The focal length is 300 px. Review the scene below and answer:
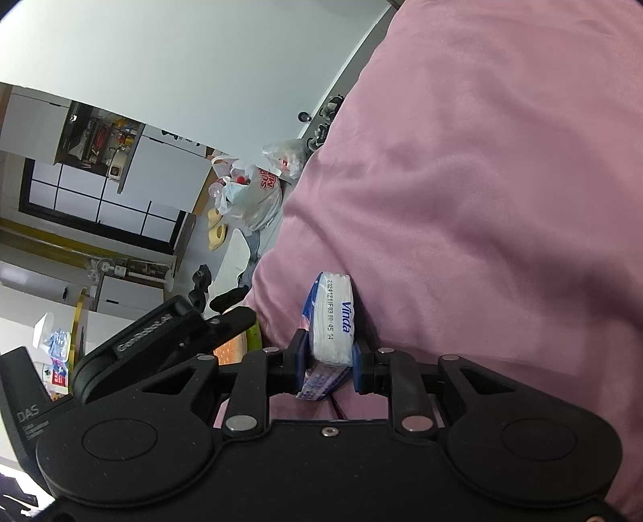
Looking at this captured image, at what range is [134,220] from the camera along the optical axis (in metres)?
2.47

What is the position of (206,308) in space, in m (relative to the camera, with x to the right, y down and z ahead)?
(-0.719, 0.245, 1.634)

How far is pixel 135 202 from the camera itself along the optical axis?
2375 mm

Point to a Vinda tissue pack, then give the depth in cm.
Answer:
[332,321], 12.4 cm

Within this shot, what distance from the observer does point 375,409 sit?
0.12 meters

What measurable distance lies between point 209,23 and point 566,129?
3.595 feet

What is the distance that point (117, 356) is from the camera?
11.2 cm

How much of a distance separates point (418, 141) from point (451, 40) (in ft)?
0.24

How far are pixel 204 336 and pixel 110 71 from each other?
106.7 centimetres

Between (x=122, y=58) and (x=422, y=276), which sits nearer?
(x=422, y=276)

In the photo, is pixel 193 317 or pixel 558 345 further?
pixel 193 317

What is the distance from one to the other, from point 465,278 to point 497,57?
0.363 feet

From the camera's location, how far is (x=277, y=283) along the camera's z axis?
224 millimetres

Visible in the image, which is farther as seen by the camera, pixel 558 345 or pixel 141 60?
pixel 141 60

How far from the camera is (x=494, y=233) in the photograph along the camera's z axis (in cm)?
9.4

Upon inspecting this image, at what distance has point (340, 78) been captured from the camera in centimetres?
100.4

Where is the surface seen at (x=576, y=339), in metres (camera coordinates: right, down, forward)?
(0.077, 0.023, 0.069)

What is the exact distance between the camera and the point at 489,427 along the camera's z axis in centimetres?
5.1
